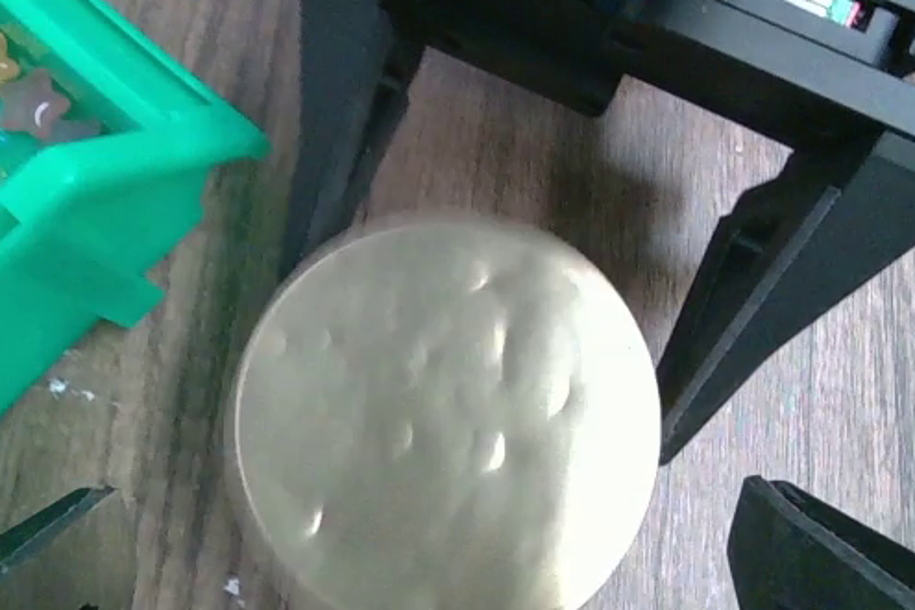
**If an object at the centre and the green bin near (89, 213) were listed from left to right, would the green bin near (89, 213) be listed before or after the centre object?**
before

**After turning this image 90 degrees to the left, is the green bin near (89, 213) in the bottom or top half?**
bottom

